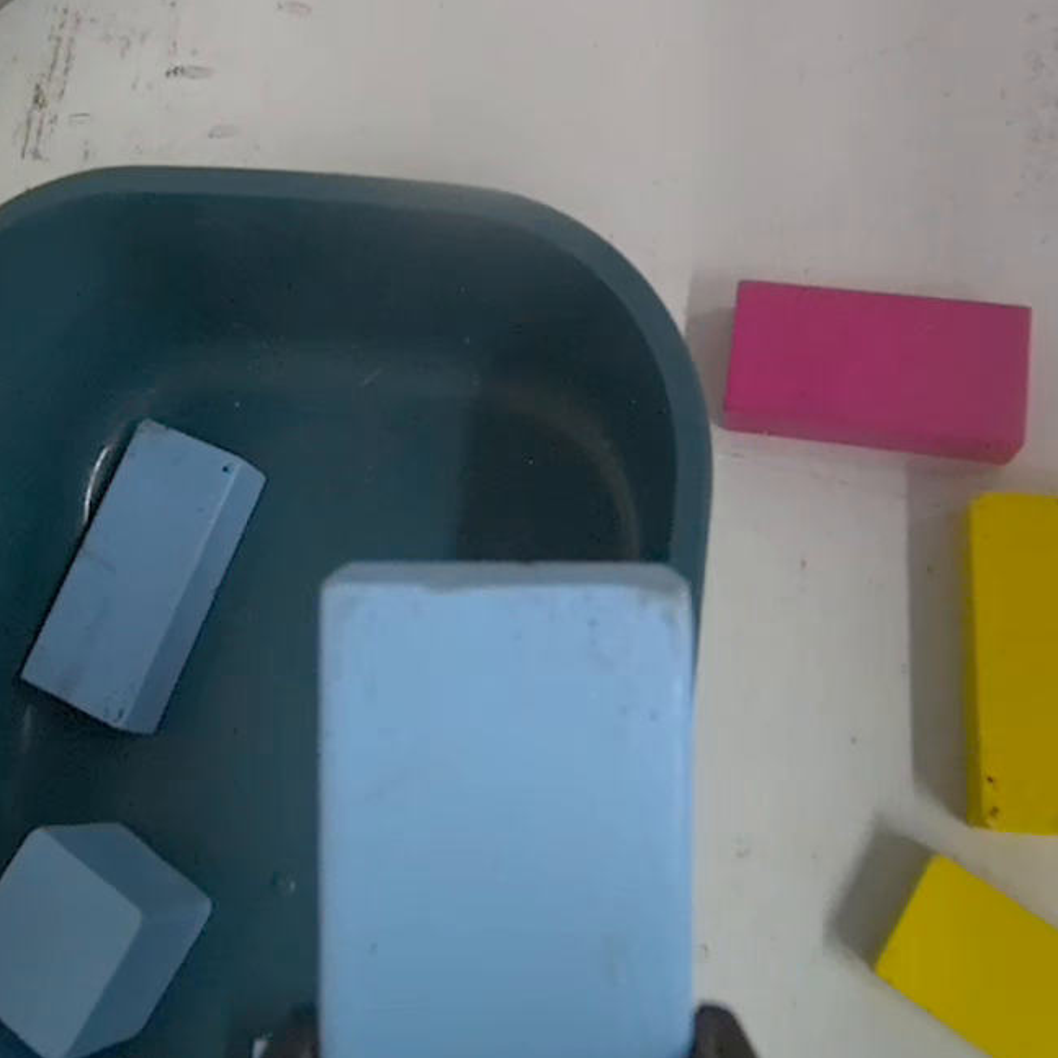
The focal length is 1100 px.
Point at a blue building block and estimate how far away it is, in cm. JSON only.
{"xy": [507, 995], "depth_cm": 8.2}
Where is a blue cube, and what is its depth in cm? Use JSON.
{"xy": [94, 919], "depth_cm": 21.0}
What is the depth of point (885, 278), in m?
0.249
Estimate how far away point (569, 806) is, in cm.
8.3
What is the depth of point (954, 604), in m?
0.227
